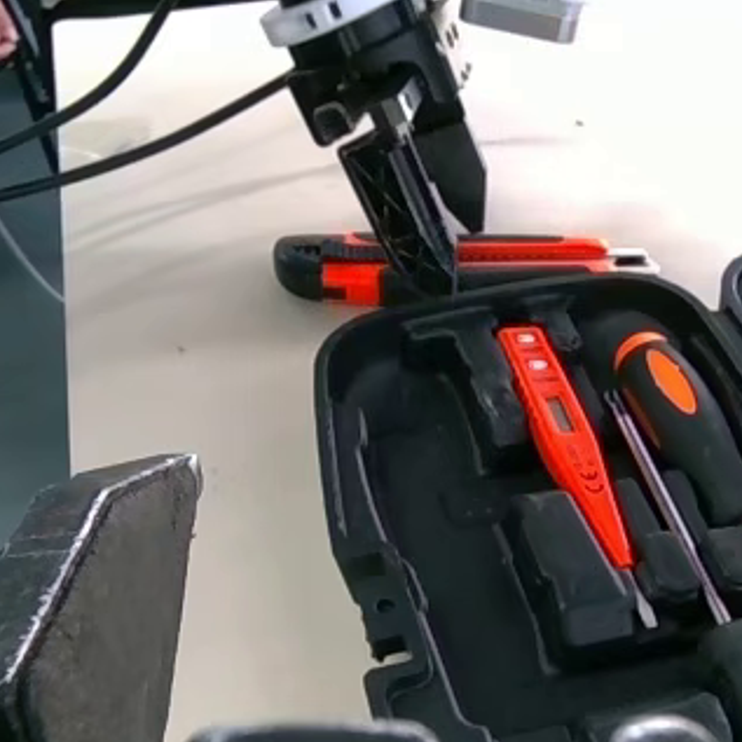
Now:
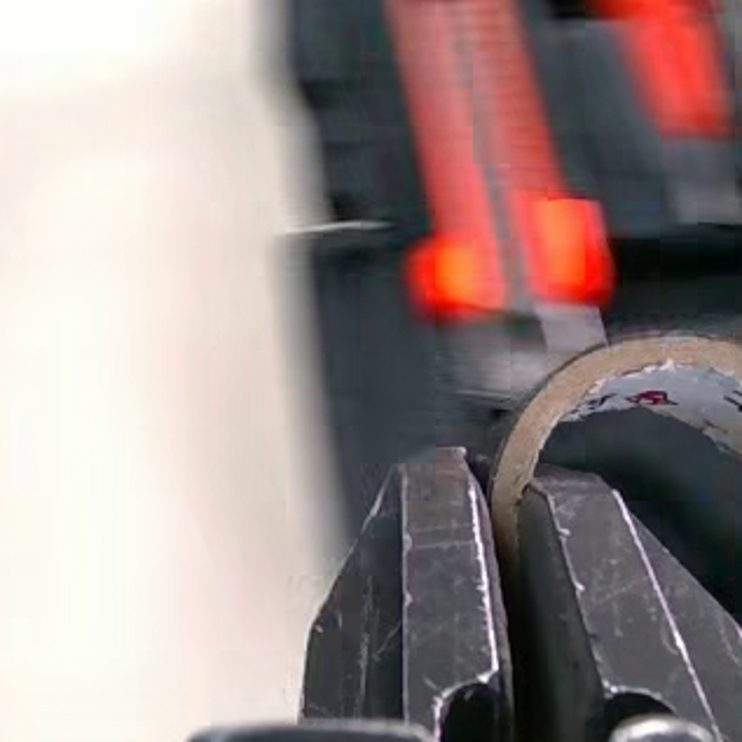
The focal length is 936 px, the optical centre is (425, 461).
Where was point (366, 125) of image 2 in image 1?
[410, 574]
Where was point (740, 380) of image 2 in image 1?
hidden
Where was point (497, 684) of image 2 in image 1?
on the gripper
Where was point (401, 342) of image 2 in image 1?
[458, 729]
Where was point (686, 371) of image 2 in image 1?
hidden
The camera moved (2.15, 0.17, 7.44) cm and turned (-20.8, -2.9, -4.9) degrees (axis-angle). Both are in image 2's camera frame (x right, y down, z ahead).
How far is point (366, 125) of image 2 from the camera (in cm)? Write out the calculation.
In image 1: (410, 574)
Lens distortion: small
With the camera's turn undone = (410, 574) rotated by (20.8, 2.9, 4.9) degrees = (463, 230)
Disparity in y = 230 - 125 = 105 px
Pixels from centre = 230 - 461 = -231 px
Depth = (focal length * move down - pixels from centre * move ahead) / disparity = (936 * 0.17 - (-231) * 7.44) / 105 = (159.12 - (-1718.64)) / 105 = 1877.76 / 105 = 17.9 cm
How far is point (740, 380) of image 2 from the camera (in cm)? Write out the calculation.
In image 1: hidden, so can't triangulate
Estimated depth ~ 11.6 cm
